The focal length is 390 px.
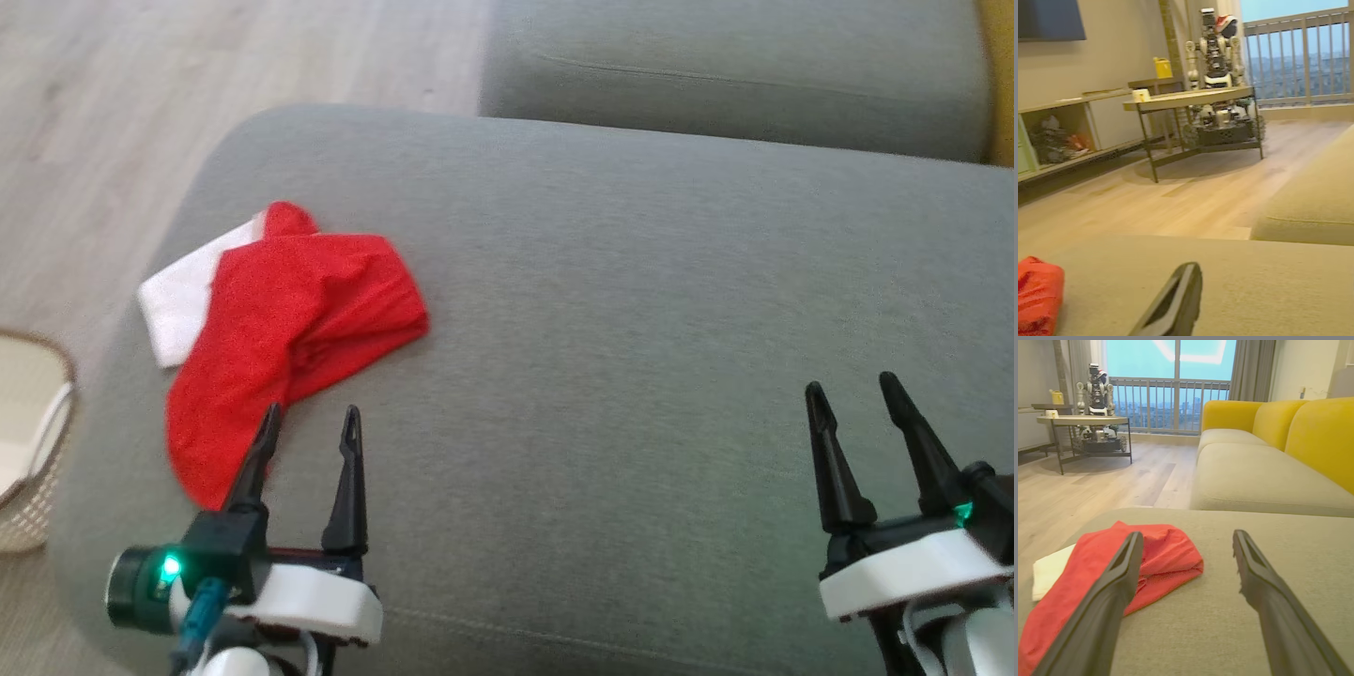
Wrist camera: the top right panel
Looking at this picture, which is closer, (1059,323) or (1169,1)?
(1059,323)

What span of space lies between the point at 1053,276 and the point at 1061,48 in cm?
257.0

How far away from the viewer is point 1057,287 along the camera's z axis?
0.404 m

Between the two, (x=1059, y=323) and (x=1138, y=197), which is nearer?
(x=1059, y=323)

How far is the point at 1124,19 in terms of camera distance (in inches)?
124.18

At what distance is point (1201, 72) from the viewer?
298.2 cm

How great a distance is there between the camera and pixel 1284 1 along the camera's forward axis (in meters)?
3.497

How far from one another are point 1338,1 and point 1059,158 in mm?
2514

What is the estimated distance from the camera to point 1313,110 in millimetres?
3439

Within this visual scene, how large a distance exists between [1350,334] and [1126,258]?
32.0 cm

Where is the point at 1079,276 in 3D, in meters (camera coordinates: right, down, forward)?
(-0.128, 0.134, 0.508)

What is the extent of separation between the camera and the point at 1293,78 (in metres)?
3.599

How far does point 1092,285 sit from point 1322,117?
3197 mm

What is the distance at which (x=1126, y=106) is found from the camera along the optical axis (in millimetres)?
2307

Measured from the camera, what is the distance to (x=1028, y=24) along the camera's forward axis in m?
2.492

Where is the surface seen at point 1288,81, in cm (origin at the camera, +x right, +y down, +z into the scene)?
(95.6, -81.8, 364.1)

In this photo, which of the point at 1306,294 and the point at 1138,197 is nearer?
the point at 1306,294

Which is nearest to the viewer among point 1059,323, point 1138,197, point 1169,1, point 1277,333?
point 1277,333

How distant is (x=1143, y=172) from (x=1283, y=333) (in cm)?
231.2

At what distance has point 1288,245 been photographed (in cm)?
46.7

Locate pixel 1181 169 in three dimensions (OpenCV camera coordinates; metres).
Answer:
(-0.017, 0.013, 2.451)

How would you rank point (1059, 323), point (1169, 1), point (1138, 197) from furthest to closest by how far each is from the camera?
point (1169, 1)
point (1138, 197)
point (1059, 323)

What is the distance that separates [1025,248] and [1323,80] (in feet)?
9.108
